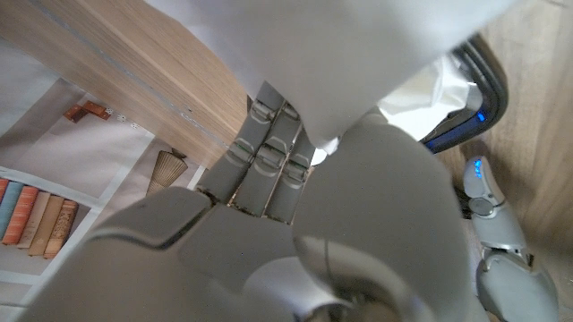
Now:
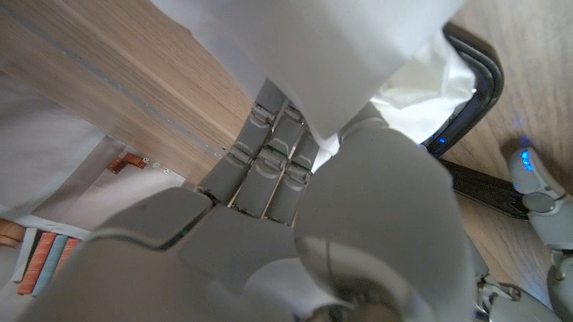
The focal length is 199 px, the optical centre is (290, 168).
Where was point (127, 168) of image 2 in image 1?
[88, 118]
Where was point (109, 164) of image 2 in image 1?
[66, 111]
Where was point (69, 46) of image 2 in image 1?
out of view
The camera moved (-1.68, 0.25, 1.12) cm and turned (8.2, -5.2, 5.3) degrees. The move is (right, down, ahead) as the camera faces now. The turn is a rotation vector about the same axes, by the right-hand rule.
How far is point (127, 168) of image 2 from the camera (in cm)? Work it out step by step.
Same point in image 1: (88, 118)
Lens distortion: small
With the camera's turn undone = (88, 118) rotated by (-8.2, 5.2, -5.3) degrees = (123, 166)
Disparity in x = 123 - 127 = -4 px, too small to triangulate
Depth by eye ~ 34.5 cm
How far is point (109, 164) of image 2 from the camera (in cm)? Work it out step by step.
Same point in image 1: (66, 111)
Lens distortion: small
With the camera's turn undone = (66, 111) rotated by (-8.2, 5.2, -5.3) degrees = (105, 162)
Disparity in x = 105 - 109 = -4 px, too small to triangulate
Depth by eye ~ 35.9 cm
